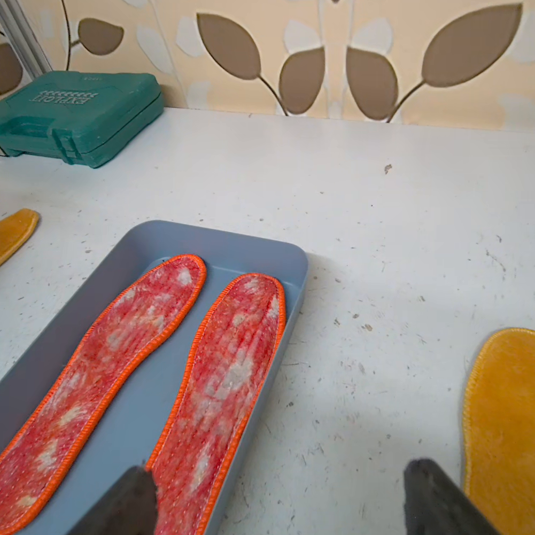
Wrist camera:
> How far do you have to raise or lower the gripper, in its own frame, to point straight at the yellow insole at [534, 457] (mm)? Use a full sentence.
The up/down offset of the yellow insole at [534, 457] from the tool axis, in gripper coordinates, is 100mm down.
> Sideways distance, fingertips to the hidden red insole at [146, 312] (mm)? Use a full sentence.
Seen from the wrist camera, the hidden red insole at [146, 312] is offset from the fingertips by 118mm to the left.
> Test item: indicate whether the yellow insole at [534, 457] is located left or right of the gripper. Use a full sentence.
Horizontally, the yellow insole at [534, 457] is offset from the gripper to the right.
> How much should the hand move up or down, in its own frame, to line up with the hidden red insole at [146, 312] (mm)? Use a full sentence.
The TCP, moving up or down in the end effector's frame to center on the hidden red insole at [146, 312], needs to go 80mm down.
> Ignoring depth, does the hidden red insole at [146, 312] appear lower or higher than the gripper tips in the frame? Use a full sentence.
In the frame, the hidden red insole at [146, 312] appears higher than the gripper tips.
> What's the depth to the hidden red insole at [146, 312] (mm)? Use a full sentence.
Along the camera's viewing axis, the hidden red insole at [146, 312] is 326mm out.
